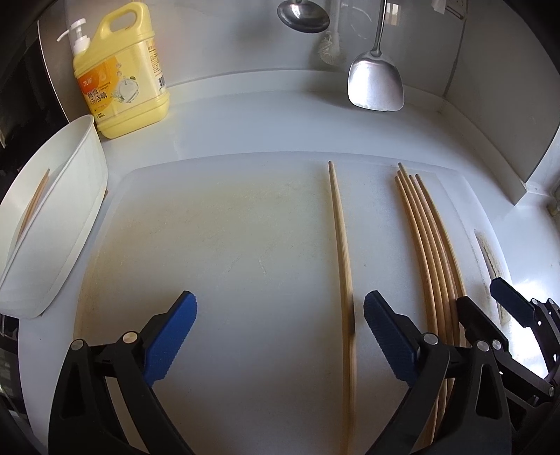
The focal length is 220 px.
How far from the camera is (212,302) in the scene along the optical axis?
116 mm

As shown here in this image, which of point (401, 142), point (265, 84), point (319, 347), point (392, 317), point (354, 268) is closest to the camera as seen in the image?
point (392, 317)

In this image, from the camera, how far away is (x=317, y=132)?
226 mm

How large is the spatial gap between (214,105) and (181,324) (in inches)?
12.37

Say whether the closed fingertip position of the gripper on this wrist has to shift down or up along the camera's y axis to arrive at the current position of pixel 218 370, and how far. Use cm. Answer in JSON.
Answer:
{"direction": "down", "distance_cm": 3.9}

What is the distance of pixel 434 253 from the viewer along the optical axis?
12.6 centimetres

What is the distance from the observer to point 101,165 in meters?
0.166

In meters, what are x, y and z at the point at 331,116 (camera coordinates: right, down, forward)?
(0.069, -0.158, 0.252)

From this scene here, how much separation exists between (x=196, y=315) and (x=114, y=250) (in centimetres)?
9.4

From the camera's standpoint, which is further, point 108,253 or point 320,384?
point 108,253

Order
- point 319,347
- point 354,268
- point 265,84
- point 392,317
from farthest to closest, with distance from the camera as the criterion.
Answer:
point 265,84, point 354,268, point 319,347, point 392,317

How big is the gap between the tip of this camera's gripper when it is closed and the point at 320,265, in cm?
3.0

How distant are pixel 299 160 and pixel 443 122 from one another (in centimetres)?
36.1

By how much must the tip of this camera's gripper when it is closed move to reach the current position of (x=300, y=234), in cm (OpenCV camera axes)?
(1.4, -3.4, 1.0)

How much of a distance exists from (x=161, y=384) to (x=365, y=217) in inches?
6.91

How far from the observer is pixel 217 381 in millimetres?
92

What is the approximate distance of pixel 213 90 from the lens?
29.3 cm

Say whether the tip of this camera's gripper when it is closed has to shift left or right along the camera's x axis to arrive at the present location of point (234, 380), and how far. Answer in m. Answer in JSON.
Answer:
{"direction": "left", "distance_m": 0.024}

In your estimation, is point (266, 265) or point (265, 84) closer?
point (266, 265)

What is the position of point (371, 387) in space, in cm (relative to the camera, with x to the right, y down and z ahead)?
(5.0, 8.4, 8.7)

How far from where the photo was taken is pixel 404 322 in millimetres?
75

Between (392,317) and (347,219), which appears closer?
(392,317)

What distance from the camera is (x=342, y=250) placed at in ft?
0.438

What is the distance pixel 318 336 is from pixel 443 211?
15.7 centimetres

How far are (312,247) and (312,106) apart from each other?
232 mm

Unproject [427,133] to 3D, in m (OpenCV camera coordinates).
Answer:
(0.230, -0.157, 0.250)

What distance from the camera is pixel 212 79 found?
27.6 centimetres
